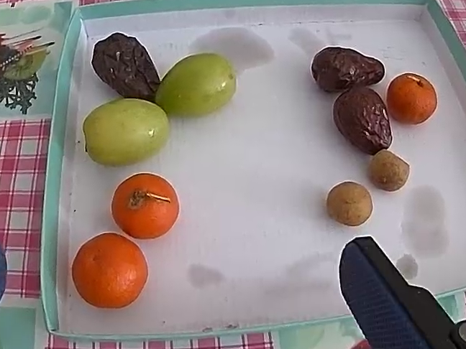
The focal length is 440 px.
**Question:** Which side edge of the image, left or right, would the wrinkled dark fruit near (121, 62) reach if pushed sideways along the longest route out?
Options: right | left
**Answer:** right

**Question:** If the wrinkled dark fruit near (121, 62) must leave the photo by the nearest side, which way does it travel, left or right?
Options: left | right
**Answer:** left

